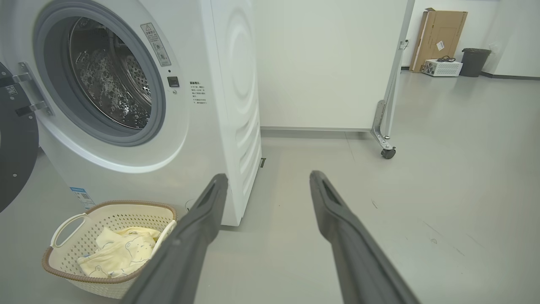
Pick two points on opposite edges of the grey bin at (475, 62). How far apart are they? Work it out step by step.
Physical span ≈ 26.8 cm
Endpoints: (461, 61), (484, 64)
Apparent span = √((484 - 461)² + (64 - 61)²) = 23 px
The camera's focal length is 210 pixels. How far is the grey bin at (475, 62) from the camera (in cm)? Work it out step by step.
Depth = focal length × physical span / apparent span = 210 × 26.8 / 23 = 244.7 cm
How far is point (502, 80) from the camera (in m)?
2.220
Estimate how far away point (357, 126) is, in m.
1.128
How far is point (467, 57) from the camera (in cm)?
240.4
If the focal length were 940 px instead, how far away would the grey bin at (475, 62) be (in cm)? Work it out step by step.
Depth = focal length × physical span / apparent span = 940 × 26.8 / 23 = 1095.3 cm
